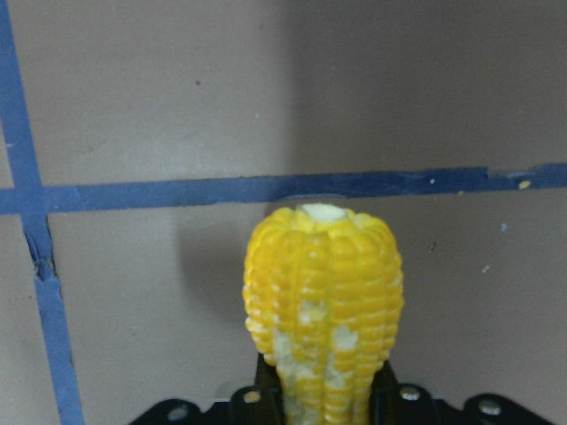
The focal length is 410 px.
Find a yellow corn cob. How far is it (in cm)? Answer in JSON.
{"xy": [323, 301], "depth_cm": 11.5}
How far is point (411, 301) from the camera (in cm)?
18.1
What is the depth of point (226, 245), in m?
0.168
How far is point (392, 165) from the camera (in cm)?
16.4
